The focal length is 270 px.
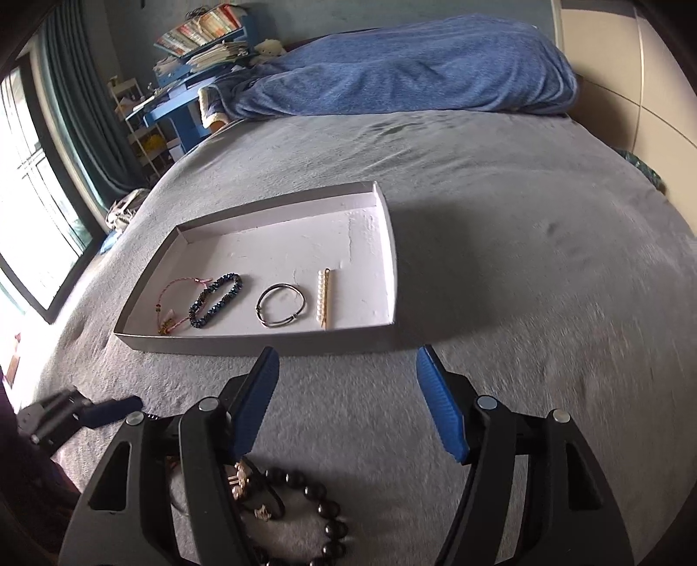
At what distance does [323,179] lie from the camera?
39.7 centimetres

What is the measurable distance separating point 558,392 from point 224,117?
1144mm

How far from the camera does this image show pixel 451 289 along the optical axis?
0.706ft

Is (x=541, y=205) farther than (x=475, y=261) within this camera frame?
Yes

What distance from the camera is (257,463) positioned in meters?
0.147

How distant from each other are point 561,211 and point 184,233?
523 millimetres

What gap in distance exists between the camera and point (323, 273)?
0.809ft

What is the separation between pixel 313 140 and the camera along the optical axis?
1.778ft

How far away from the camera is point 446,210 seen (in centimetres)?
29.1

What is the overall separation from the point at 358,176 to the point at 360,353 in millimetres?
289

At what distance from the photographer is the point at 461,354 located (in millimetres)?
176

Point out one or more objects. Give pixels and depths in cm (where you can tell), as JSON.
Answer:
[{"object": "window", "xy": [26, 218]}, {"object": "blue bead bracelet", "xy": [216, 301]}, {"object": "silver bangle", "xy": [281, 305]}, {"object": "pearl hair clip", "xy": [325, 296], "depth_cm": 22.9}, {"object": "pink cord bracelet", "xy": [174, 301]}, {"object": "shallow white tray", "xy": [388, 244], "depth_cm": 21.7}]

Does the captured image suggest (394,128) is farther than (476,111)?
No

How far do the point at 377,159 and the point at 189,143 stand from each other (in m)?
1.775

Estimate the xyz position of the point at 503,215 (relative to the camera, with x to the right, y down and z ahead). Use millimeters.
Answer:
(185, -82, 267)

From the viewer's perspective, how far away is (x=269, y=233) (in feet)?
1.030

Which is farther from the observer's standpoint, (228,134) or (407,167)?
(228,134)

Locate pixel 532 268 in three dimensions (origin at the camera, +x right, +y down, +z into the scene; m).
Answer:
(0.178, -0.016, 0.210)
